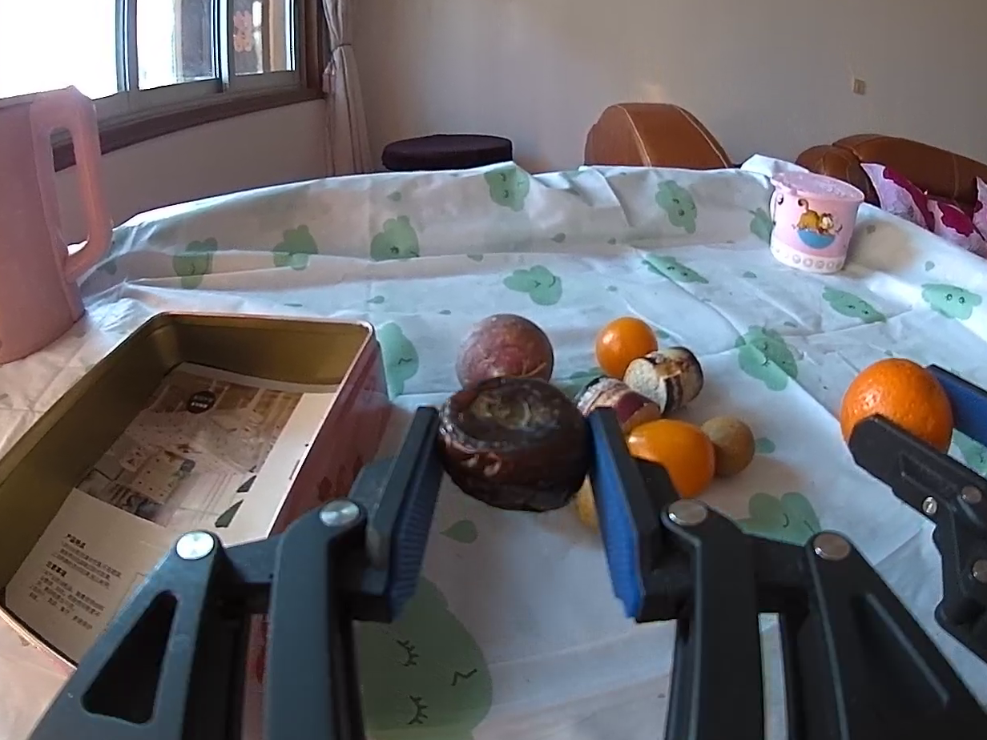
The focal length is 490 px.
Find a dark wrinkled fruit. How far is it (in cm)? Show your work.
Pixel: (517, 441)
Edges: (442, 444), (589, 444)
Size in pixels = 589 - 442 = 147 px
Actual size ≈ 3.2 cm
Distance from the camera = focal length · actual size / size in pixels = 490 · 3.2 / 147 = 10.7 cm
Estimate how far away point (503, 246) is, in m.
0.435
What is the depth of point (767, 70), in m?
2.180
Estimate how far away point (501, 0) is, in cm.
217.6
